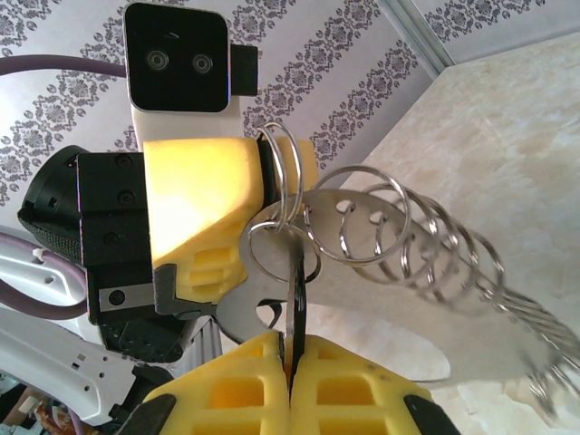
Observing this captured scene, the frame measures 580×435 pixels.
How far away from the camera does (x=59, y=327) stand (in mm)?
389

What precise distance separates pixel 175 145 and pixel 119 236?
7.0cm

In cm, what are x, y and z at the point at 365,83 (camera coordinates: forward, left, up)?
(75.2, -16.0, 29.1)

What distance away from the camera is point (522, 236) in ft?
1.085

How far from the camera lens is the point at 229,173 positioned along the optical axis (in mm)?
82

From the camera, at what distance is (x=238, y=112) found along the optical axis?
0.163 m

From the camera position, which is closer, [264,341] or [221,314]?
[264,341]

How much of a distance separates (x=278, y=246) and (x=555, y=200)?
1.131 feet

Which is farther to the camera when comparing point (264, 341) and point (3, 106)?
point (3, 106)

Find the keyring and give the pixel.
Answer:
(406, 214)

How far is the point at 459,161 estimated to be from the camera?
48.4 centimetres

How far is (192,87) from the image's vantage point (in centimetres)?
15.2

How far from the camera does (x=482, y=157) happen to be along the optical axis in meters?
0.452

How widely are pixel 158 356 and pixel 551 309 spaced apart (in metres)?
0.296

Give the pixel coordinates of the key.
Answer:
[294, 294]

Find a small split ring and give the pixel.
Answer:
(273, 258)

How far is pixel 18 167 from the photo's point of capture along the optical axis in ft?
2.045

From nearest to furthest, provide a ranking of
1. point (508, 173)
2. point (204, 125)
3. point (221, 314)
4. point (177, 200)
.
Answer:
1. point (177, 200)
2. point (221, 314)
3. point (204, 125)
4. point (508, 173)

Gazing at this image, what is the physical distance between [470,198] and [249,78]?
1.137ft

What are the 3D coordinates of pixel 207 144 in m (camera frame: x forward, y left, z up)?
(0.085, 0.020, 0.018)
